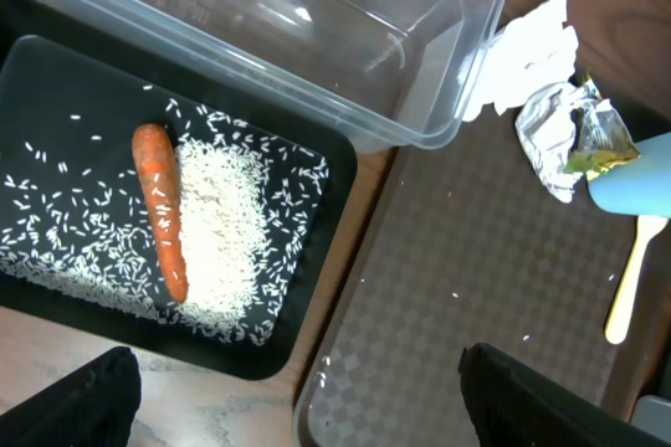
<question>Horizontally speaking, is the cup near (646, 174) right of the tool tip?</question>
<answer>Yes.</answer>
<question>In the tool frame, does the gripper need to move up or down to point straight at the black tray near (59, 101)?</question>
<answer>Up.</answer>
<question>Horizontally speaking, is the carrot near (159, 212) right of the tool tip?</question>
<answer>No.</answer>
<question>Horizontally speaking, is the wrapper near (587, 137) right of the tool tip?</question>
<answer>Yes.</answer>
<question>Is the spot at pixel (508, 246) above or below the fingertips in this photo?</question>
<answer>Above.</answer>
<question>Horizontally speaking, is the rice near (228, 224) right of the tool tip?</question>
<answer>No.</answer>
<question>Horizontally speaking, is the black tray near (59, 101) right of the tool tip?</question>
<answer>No.</answer>
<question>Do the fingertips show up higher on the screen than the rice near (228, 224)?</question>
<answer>No.</answer>
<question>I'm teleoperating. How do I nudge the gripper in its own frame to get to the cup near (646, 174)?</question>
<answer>0.275 meters to the right; 0.031 meters down; 0.230 meters forward.</answer>
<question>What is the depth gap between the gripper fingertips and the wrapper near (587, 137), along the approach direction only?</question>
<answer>0.263 meters.</answer>
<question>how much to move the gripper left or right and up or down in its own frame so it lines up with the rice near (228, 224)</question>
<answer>0.052 meters to the left; 0.063 meters down.</answer>
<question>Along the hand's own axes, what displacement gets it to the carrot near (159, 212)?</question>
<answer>0.095 meters to the left; 0.044 meters down; 0.184 meters forward.</answer>
